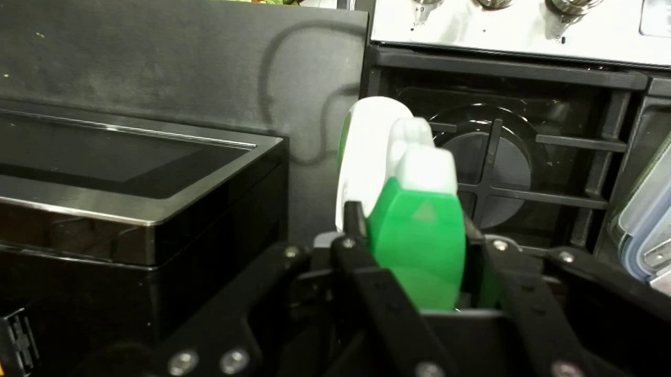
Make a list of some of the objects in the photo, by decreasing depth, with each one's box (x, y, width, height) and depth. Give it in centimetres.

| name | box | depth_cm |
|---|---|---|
| black gas stove | [362, 45, 309, 206] | 44.7 |
| clear plastic container | [609, 135, 62, 145] | 33.0 |
| black kitchen appliance | [0, 101, 288, 274] | 22.2 |

